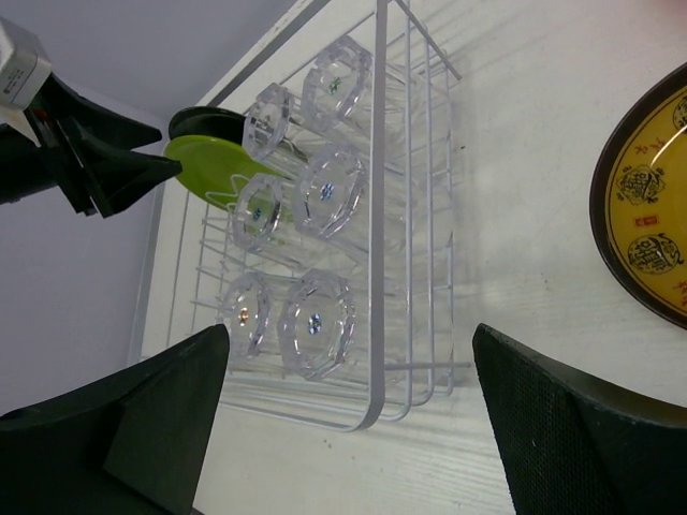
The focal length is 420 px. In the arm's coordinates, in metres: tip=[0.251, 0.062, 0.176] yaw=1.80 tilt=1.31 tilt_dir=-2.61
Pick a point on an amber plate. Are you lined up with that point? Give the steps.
Amber plate: at (638, 197)
Going straight down, the gripper lands at: (550, 345)
Offset right in the picture ≈ 0.060 m
Offset up in the picture ≈ 0.072 m
Picture right, in the arm's axes = (cos(yaw), sin(yaw)) = (cos(1.80), sin(1.80)) = (-0.227, 0.974)
Picture up, in the arm's axes = (-sin(yaw), cos(yaw)) = (-0.974, -0.227)
Move = offset right × picture right + offset up × picture up = 0.060 × (-0.227, 0.974) + 0.072 × (-0.974, -0.227) = (-0.084, 0.042) m
Target = tip + move = (0.251, 0.062) + (-0.084, 0.042) = (0.167, 0.104) m
Length of the move = √((-0.084)² + 0.042²) = 0.094 m
Lined up (within 0.02 m)? 0.094 ≥ 0.02, so no
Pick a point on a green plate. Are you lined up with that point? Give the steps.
Green plate: at (218, 166)
Going straight down, the gripper lands at: (550, 345)
Offset right in the picture ≈ -0.264 m
Offset up in the picture ≈ 0.192 m
Picture right, in the arm's axes = (cos(yaw), sin(yaw)) = (cos(1.80), sin(1.80)) = (-0.227, 0.974)
Picture up, in the arm's axes = (-sin(yaw), cos(yaw)) = (-0.974, -0.227)
Move = offset right × picture right + offset up × picture up = -0.264 × (-0.227, 0.974) + 0.192 × (-0.974, -0.227) = (-0.127, -0.301) m
Target = tip + move = (0.251, 0.062) + (-0.127, -0.301) = (0.124, -0.239) m
Length of the move = √((-0.127)² + (-0.301)²) = 0.327 m
Lined up (within 0.02 m)? 0.327 ≥ 0.02, so no
